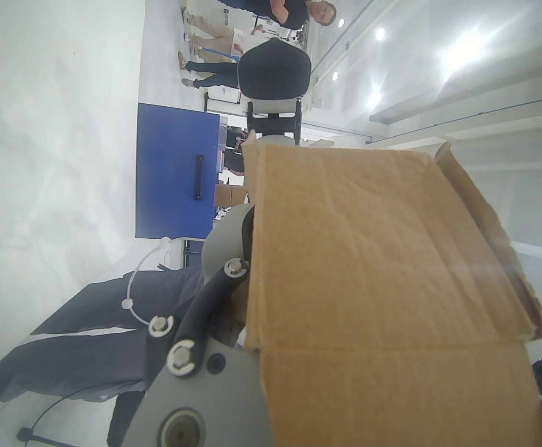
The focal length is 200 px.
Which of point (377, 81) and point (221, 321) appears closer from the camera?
point (221, 321)

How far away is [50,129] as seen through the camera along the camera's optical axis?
0.222 meters

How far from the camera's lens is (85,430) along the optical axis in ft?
3.500

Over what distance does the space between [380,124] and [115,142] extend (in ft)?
23.454

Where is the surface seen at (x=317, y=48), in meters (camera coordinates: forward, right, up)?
(5.309, 1.476, 4.783)

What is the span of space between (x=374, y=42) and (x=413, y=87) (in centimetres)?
133.5

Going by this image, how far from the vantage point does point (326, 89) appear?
19.447ft

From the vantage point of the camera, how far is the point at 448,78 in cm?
364.0

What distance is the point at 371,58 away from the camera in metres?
4.534

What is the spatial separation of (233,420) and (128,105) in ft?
1.818

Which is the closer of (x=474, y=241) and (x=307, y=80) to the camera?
(x=474, y=241)

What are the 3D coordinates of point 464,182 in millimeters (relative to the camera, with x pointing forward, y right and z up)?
(84, 89, 18)

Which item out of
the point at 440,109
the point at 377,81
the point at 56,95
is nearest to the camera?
the point at 56,95

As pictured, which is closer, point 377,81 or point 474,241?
point 474,241

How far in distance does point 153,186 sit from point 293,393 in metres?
0.667

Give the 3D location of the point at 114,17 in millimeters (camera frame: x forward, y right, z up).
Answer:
(314, -259, 358)

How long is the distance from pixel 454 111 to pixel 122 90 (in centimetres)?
600.5

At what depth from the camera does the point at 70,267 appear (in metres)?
0.277

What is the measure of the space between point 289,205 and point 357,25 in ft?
20.368

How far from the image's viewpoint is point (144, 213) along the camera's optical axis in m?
0.608

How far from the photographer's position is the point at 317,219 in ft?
0.244

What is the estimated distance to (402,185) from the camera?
85 millimetres

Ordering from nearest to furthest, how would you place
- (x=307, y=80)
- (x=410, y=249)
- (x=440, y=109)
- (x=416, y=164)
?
1. (x=410, y=249)
2. (x=416, y=164)
3. (x=307, y=80)
4. (x=440, y=109)
